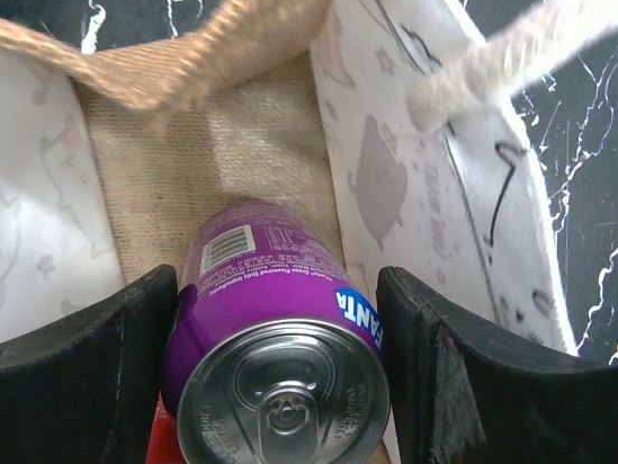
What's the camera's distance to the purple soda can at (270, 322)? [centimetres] 10.5 centimetres
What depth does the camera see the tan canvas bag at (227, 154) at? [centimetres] 22.7 centimetres
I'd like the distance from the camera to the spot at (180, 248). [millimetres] 233 millimetres
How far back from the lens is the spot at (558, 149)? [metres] 0.251 metres
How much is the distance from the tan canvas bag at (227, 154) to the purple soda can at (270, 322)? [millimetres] 141 millimetres
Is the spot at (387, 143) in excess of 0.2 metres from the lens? no
